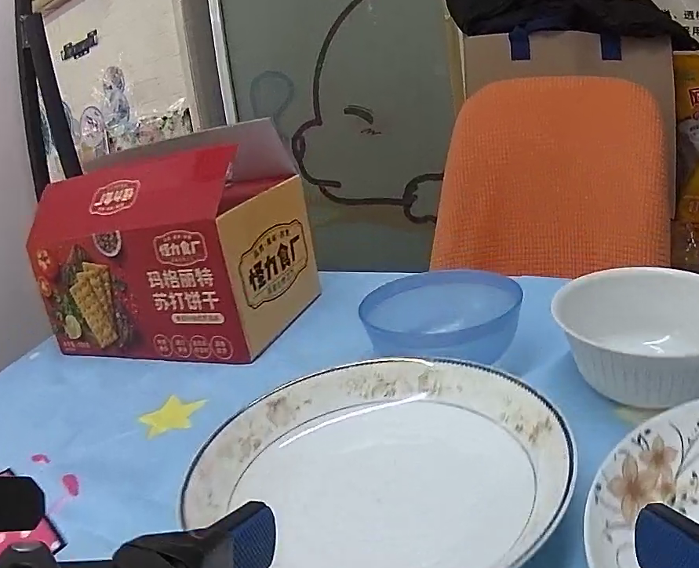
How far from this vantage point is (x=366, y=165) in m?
1.609

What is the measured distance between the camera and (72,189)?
18.76 inches

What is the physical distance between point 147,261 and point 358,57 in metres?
1.232

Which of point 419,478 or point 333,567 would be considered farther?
point 419,478

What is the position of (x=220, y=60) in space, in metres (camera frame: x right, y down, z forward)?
(-0.415, -0.688, 1.691)

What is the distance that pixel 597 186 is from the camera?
794mm

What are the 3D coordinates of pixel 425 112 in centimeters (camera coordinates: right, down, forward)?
(18.3, -44.6, 146.6)

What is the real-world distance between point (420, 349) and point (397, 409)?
1.39 inches

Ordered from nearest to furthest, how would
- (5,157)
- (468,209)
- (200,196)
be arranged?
(200,196) < (5,157) < (468,209)

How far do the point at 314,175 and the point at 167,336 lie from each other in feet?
4.280

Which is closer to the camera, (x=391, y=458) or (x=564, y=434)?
(x=564, y=434)

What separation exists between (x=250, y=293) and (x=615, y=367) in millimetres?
260

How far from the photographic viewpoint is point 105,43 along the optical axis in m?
1.933

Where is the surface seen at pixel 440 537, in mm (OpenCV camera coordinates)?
(36, 107, 228)

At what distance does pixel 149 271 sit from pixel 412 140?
1188mm

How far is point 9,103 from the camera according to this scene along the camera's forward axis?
657mm

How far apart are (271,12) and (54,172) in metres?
1.040

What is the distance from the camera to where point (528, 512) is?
0.716ft

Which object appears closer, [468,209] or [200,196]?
[200,196]

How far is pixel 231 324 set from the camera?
416 millimetres

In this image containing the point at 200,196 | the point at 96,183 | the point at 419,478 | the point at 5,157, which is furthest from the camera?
the point at 5,157

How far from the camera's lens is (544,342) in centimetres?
37.0

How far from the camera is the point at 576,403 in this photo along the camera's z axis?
0.990 feet
